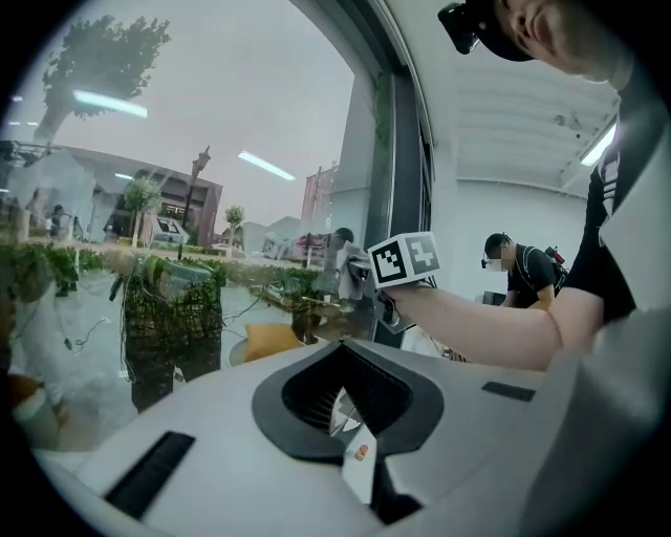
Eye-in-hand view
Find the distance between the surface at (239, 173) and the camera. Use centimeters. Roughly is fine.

34

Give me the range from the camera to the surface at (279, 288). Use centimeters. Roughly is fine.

46

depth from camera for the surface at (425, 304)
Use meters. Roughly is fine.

0.22

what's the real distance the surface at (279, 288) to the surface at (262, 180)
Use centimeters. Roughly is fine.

32

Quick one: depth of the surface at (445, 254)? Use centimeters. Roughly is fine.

129

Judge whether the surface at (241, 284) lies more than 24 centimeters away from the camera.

Yes

